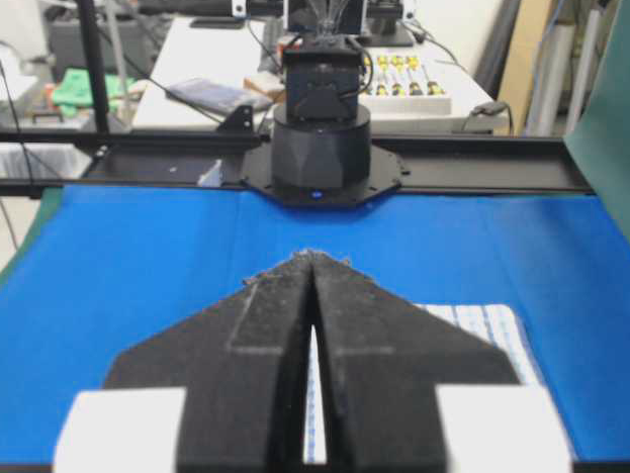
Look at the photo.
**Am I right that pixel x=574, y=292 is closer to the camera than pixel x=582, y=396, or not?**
no

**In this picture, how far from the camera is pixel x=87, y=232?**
Roughly 28.5 inches.

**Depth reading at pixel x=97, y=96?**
I'd say 39.5 inches.

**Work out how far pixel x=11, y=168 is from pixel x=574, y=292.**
approx 28.2 inches

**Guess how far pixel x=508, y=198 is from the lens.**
32.2 inches.

